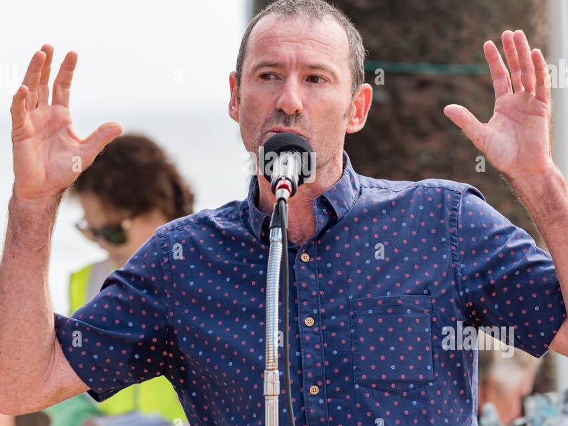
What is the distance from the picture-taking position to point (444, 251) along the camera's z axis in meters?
2.19

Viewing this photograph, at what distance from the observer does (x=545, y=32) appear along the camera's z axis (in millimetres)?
4177

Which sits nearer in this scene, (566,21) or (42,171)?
(42,171)

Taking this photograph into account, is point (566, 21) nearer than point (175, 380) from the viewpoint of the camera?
No

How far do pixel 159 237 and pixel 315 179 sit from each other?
0.40m

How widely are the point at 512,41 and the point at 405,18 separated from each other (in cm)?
216

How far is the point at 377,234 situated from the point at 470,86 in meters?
2.09

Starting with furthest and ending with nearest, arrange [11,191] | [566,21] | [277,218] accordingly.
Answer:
[566,21] > [11,191] > [277,218]

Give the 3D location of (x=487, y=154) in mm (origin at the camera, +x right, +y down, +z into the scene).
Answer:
(397, -115, 2061)

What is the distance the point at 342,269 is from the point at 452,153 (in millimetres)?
2124

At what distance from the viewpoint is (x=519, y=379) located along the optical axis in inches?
160

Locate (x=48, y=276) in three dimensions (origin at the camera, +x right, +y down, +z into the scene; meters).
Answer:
(-0.48, 0.13, 2.16)

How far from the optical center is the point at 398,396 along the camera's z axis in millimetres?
2107

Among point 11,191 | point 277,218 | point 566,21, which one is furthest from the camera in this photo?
point 566,21

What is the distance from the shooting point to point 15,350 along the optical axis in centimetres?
213

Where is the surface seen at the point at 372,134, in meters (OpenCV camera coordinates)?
(0.36, -0.32, 4.25)

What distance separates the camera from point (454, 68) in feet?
13.7

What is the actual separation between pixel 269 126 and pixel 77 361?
639 millimetres

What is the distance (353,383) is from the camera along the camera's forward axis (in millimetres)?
2112

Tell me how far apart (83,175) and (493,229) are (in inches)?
87.2

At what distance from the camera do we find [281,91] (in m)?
2.16

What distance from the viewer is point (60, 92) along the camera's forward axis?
2.14 meters

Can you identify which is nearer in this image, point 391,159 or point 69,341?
point 69,341
